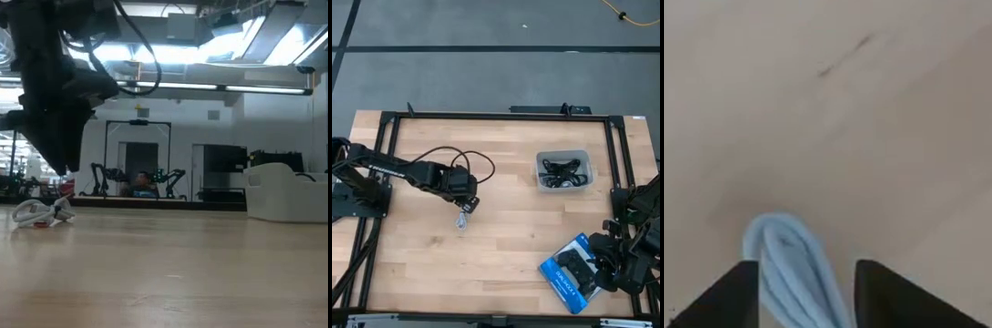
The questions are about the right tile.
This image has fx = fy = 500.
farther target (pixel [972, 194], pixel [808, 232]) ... Pixel [972, 194]
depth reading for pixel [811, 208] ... 16.7cm
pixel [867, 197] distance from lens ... 17.2cm
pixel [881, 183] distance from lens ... 17.4cm
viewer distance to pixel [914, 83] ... 17.7cm
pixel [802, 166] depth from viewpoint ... 16.6cm
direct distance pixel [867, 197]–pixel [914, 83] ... 4.2cm
